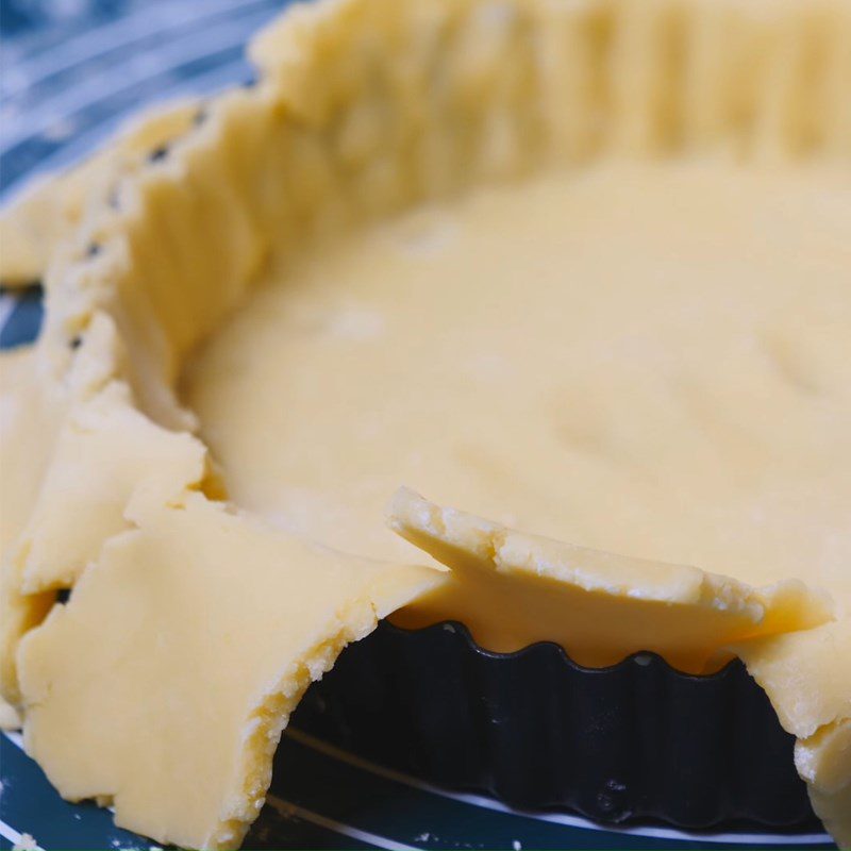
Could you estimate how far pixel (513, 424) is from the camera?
Approx. 42 cm

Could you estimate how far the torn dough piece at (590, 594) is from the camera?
Approx. 31 cm

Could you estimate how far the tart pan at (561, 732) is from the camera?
Approx. 34 cm

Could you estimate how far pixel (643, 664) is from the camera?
Approx. 33 cm

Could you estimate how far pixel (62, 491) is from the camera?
Approx. 36 cm

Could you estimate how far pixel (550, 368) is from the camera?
Approx. 43 cm

